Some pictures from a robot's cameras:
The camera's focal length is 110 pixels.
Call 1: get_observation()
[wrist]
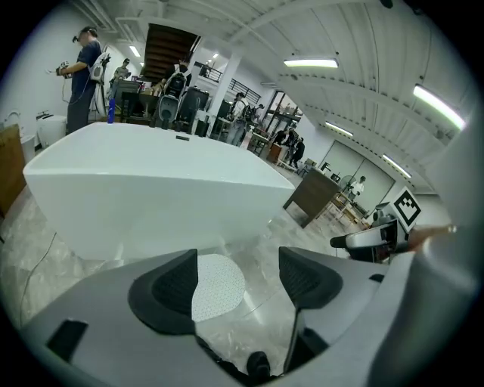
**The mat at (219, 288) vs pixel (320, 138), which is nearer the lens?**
That would be the mat at (219, 288).

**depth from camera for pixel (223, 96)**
The depth is 2.33 metres.

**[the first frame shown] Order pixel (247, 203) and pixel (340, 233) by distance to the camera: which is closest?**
Pixel (247, 203) sits closer.

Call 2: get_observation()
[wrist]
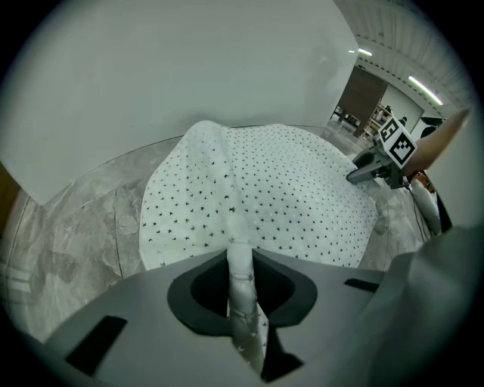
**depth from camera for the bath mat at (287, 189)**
I'd estimate 0.16 metres.

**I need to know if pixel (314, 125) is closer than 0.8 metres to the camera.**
Yep

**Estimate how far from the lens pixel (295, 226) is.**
0.13 metres.

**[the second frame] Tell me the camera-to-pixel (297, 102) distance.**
It's roughly 0.34 metres from the lens.

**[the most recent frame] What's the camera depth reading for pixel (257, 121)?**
That's 0.34 metres.

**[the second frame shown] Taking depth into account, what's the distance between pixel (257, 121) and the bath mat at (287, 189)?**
Around 0.30 metres, point to point.

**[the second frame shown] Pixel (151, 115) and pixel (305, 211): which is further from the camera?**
Pixel (151, 115) is more distant.

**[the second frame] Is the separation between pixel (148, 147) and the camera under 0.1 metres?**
Nope

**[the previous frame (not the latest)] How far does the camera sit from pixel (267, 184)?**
Somewhere near 0.59 metres.

